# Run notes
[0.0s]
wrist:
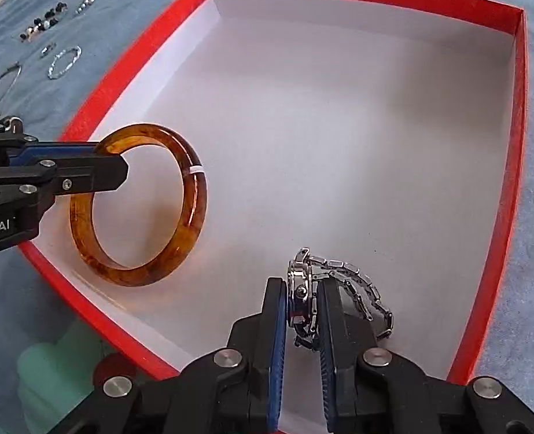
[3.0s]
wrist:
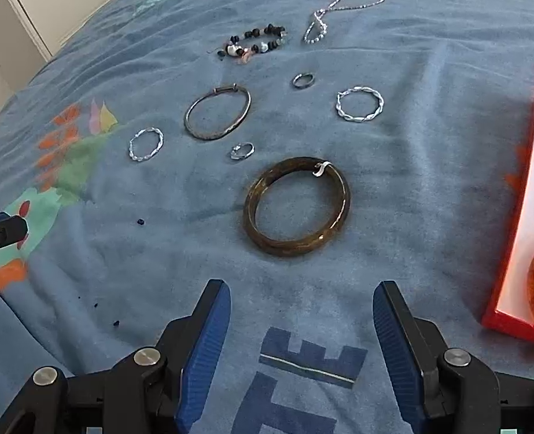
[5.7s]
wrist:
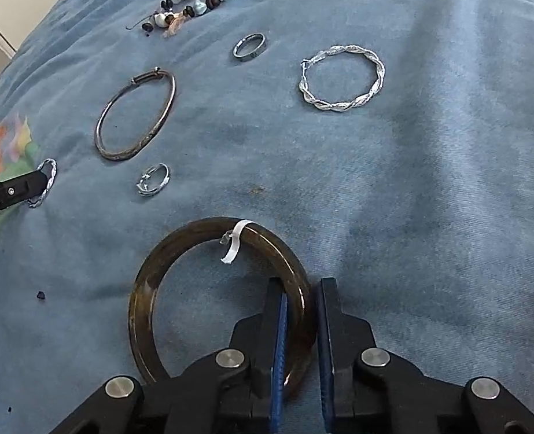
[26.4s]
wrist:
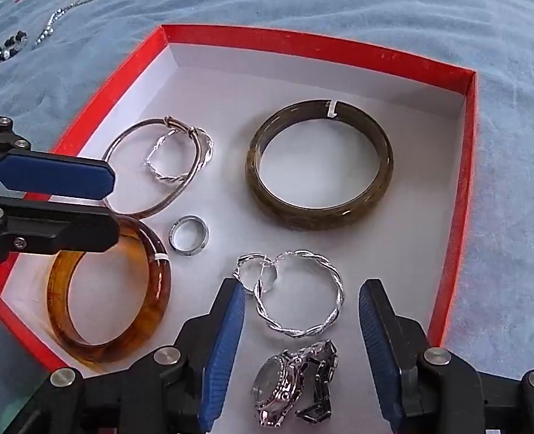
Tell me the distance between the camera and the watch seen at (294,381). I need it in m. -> 0.121
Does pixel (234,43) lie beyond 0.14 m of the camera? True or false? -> True.
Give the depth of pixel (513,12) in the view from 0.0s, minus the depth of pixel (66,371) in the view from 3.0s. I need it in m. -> -0.108
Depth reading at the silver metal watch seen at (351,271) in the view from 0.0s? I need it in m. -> 0.127
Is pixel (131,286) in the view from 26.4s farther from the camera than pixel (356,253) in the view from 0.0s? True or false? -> True.
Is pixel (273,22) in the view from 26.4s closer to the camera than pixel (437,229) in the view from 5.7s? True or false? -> False.
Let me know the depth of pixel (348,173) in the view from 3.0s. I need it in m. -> 0.241
